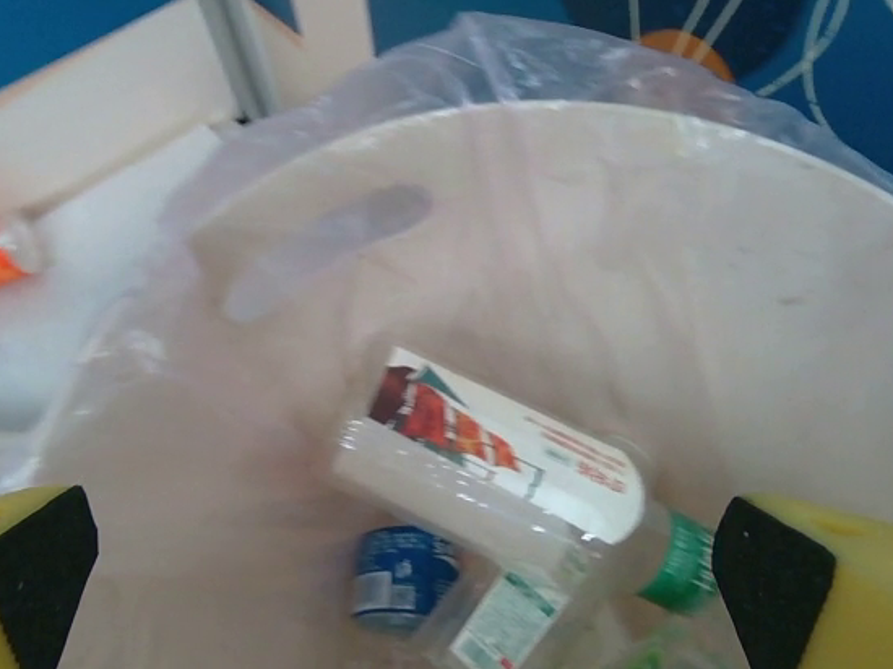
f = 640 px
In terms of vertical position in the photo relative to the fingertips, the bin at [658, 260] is further up.
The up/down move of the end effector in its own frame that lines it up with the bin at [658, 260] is 2.5 centimetres down.
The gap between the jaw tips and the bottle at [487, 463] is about 16.8 centimetres.
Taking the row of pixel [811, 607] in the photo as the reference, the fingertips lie above it.
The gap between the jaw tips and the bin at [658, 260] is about 18.2 centimetres.
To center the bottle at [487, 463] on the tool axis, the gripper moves 3.5 centimetres to the right and 10.3 centimetres down.
